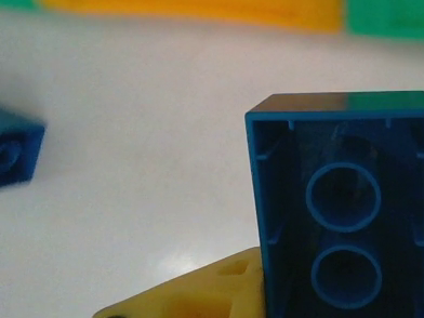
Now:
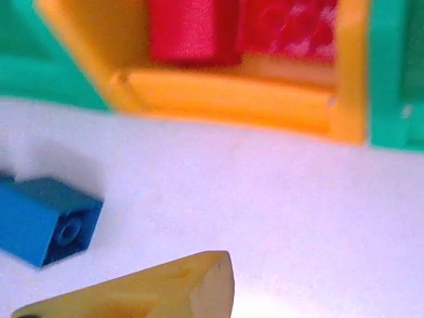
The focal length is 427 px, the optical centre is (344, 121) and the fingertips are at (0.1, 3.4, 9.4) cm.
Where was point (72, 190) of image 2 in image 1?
[5, 112]
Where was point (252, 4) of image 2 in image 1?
out of view
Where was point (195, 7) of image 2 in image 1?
out of view
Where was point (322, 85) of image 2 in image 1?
out of view
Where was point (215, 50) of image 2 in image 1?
out of view
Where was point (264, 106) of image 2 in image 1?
out of view
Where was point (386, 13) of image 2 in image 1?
out of view
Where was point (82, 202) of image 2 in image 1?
[18, 123]
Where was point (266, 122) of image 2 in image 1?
[222, 9]
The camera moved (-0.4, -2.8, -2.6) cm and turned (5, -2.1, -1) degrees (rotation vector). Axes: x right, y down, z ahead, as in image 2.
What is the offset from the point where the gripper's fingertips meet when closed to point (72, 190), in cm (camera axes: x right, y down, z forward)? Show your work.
In image 1: (5, 112)
Lens distortion: small
Corrected for the turn = (5, 112) rotated by (-5, 2.1, 1) degrees = (29, 143)
Shift in y = 143 − 190 = -47 px
Pixels from centre = 143 − 121 = 22 px
Depth = (focal length × move down − pixels from centre × move ahead) ÷ shift = (427 × (-2.8) − 22 × (-2.6)) ÷ (-47) = (-1195.6 − (-57.2)) ÷ (-47) = -1138.4 ÷ (-47) = 24.2 cm
Right of the camera ≈ -15.6 cm
Down from the camera ≈ 4.0 cm
Offset = (right, down, depth) − fingertips = (-15.6, 4.0, 24.2) − (0.1, 3.4, 9.4) = (-15.7, 0.6, 14.8) cm
Between the fingers? no
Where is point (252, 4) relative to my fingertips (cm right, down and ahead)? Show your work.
In image 1: out of view, so can't triangulate
Depth by eye ≈ 19.3 cm
Right of the camera = (x − centre x) × depth ÷ focal length = (252 − 344) × 19.3 ÷ 427 = -4.2 cm
Down from the camera = (y − centre y) × depth ÷ focal length = (4 − 121) × 19.3 ÷ 427 = -5.3 cm
Offset = (right, down, depth) − fingertips = (-4.2, -5.3, 19.3) − (0.1, 3.4, 9.4) = (-4.3, -8.7, 9.9) cm
Between the fingers? no
